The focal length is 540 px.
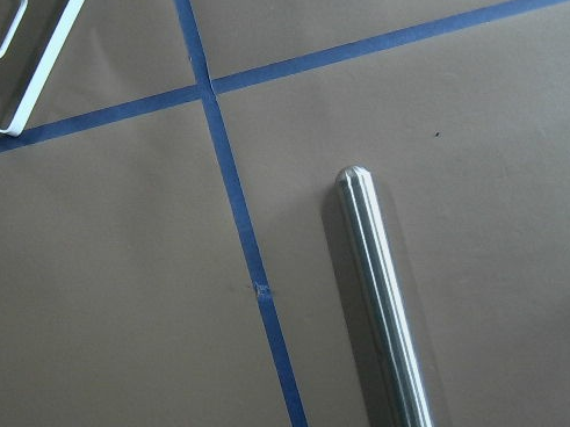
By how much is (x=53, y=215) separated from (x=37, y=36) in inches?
4.42

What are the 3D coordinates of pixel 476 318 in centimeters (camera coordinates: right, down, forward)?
(12.4, 6.8, 34.5)

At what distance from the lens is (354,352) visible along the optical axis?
343 millimetres

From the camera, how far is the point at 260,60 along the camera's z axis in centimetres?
34.7

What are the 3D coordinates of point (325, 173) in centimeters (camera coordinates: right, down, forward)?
(2.6, -2.6, 34.6)

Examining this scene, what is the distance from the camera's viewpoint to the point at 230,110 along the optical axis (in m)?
0.346

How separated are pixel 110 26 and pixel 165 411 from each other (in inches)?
9.69

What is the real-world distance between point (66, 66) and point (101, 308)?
0.504 ft

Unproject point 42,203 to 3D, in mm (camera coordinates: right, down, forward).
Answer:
(-152, -6, 343)

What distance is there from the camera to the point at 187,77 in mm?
346

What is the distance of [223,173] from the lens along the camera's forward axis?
34.5cm

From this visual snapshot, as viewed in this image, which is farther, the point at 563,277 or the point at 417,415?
the point at 563,277

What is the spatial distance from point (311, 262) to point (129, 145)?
0.137 m

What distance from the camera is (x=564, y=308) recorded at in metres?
0.346

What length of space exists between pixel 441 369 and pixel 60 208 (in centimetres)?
26.3

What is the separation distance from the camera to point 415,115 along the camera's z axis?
34.8 cm

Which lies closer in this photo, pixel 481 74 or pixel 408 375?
pixel 408 375

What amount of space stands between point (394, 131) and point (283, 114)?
0.072 meters

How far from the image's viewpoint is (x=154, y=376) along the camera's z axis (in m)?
0.341

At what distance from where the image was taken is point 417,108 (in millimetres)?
348
